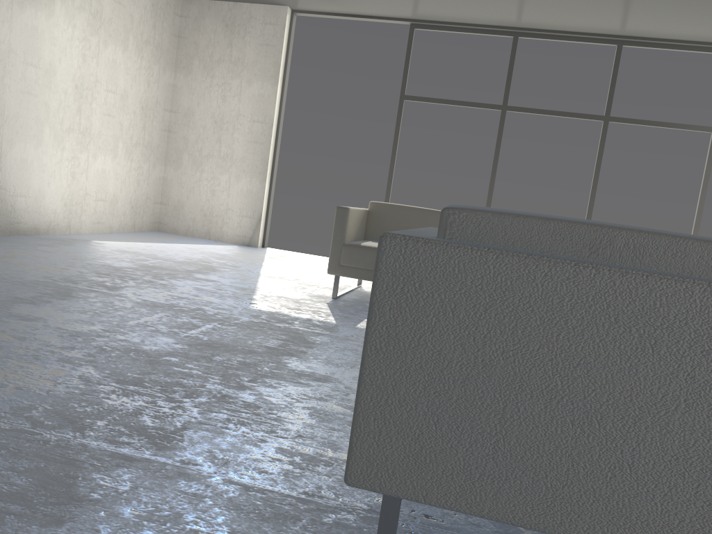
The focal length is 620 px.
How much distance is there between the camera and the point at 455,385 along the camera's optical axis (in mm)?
994

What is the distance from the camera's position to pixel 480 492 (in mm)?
998

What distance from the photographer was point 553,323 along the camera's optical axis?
0.95 meters

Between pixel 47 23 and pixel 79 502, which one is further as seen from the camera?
pixel 47 23

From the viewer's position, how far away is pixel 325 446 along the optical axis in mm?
1599

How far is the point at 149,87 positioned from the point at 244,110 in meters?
0.96

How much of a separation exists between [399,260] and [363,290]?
139 inches

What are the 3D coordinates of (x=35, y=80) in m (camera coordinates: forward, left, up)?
(4.74, 2.46, 1.44)

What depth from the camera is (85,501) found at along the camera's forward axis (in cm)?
118

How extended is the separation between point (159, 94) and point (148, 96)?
0.21 m

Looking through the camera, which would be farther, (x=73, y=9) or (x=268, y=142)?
(x=268, y=142)

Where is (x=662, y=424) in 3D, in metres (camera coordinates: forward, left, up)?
(0.93, -0.46, -0.24)

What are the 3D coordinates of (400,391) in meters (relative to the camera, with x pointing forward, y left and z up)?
(1.01, -0.07, -0.21)

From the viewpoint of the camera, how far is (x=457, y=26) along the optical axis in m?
6.09

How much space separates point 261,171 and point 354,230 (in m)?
2.67

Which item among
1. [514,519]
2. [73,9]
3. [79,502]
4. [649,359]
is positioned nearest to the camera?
[649,359]

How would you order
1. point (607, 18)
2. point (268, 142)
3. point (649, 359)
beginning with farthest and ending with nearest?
point (268, 142) → point (607, 18) → point (649, 359)

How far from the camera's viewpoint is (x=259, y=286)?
4.04 meters

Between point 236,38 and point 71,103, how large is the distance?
1.98 meters

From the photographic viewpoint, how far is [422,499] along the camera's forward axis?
3.35 feet

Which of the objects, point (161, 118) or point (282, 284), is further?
point (161, 118)

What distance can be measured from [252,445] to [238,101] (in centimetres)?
550

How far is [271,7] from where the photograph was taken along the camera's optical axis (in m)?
6.34
